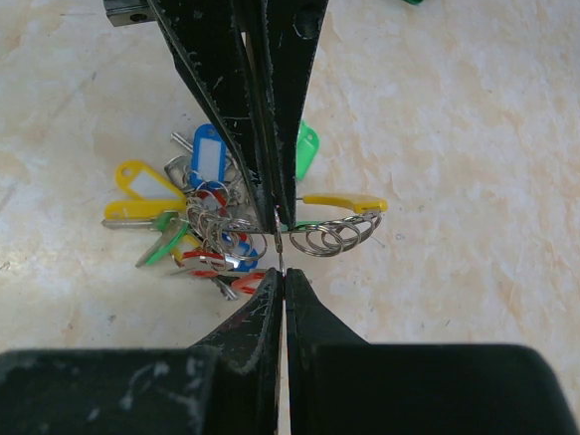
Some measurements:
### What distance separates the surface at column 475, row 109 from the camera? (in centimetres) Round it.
The surface at column 475, row 109 sits about 41 cm away.

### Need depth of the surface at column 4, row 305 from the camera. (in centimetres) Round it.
21 cm or so.

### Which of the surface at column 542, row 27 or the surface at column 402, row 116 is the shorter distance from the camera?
The surface at column 402, row 116 is in front.

